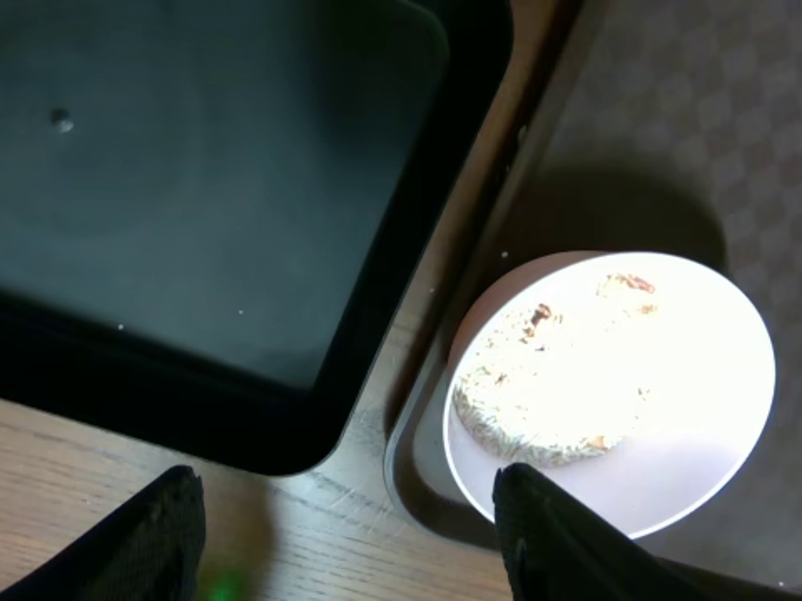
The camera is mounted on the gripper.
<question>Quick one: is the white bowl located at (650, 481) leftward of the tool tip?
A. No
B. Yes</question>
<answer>A</answer>
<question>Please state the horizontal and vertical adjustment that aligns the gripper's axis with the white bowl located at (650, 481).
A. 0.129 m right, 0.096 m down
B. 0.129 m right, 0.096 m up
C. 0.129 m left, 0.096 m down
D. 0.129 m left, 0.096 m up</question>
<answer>A</answer>
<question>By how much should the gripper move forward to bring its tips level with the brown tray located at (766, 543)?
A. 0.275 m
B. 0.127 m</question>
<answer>B</answer>
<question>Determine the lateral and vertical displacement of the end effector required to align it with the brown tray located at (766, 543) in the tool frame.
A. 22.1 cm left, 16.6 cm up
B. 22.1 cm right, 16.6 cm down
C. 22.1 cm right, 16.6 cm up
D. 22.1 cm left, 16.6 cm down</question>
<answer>B</answer>
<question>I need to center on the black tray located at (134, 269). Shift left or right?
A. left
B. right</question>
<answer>A</answer>
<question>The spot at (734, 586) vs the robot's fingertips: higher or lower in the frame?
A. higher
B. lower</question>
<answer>B</answer>
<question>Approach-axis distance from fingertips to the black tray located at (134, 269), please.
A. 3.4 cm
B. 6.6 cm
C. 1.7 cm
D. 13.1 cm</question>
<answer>D</answer>
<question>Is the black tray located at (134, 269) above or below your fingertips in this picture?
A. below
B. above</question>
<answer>B</answer>
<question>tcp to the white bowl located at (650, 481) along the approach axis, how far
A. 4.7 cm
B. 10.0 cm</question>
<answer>B</answer>
